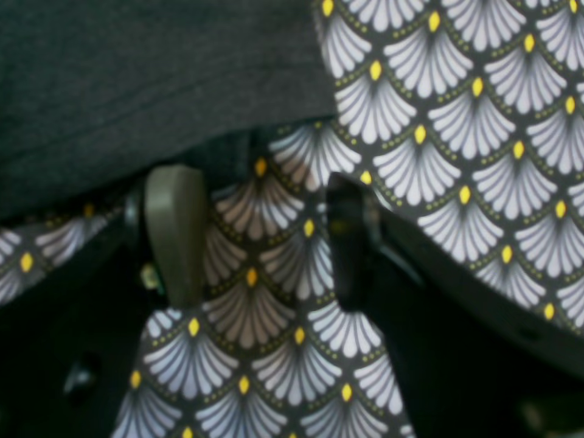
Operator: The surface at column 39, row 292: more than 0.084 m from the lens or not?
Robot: no
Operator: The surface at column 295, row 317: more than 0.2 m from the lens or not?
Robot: no
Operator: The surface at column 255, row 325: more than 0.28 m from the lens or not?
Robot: no
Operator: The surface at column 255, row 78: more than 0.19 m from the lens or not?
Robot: no
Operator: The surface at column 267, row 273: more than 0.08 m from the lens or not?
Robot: yes
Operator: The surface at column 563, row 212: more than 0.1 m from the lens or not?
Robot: yes
